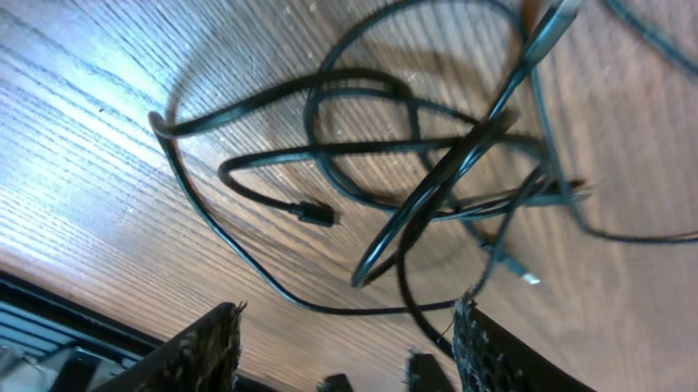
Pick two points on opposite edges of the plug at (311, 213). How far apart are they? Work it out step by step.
True size ~ 2.6 cm
Endpoints: (292, 209), (333, 218)
Size in pixels = sqrt((333 - 292)**2 + (218 - 209)**2) = 42 px
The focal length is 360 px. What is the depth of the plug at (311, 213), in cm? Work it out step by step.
Depth = focal length * true size / size in pixels = 360 * 2.6 / 42 = 22.3 cm
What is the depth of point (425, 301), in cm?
29.1
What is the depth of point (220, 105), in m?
0.171
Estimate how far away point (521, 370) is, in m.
0.061
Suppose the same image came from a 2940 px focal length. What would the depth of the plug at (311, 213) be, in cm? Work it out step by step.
Depth = focal length * true size / size in pixels = 2940 * 2.6 / 42 = 182.0 cm
